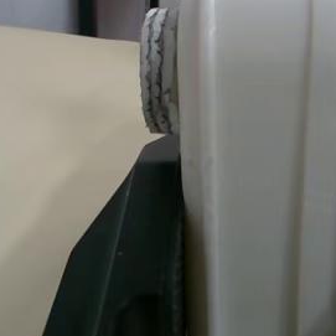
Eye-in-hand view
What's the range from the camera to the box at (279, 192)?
6.2 cm

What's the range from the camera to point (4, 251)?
37.3 cm

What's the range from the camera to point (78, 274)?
6.2 cm

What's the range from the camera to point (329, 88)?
6.0 cm

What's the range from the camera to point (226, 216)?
6.4 cm

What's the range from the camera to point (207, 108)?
6.2 cm

